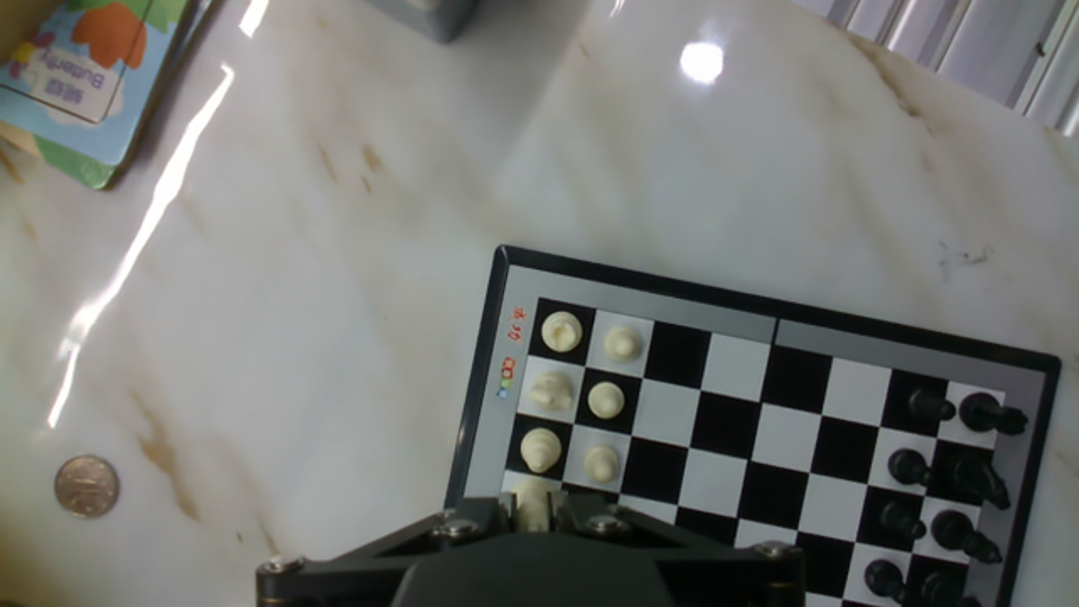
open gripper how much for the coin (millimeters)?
approximately 26mm
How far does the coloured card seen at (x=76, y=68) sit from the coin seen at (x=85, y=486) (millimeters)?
approximately 162mm
